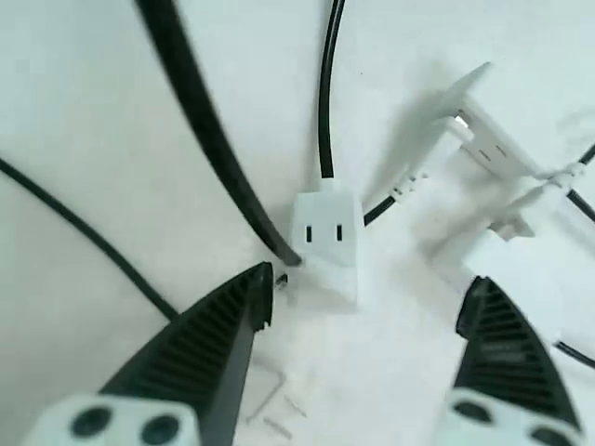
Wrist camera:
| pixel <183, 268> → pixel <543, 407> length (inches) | 6 |
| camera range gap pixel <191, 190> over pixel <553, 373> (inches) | 4 |
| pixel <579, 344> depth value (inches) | 8 |
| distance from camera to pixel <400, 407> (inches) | 7 |
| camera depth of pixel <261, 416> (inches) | 7 |
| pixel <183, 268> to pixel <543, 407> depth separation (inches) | 4 |
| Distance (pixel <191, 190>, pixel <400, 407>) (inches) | 5 |
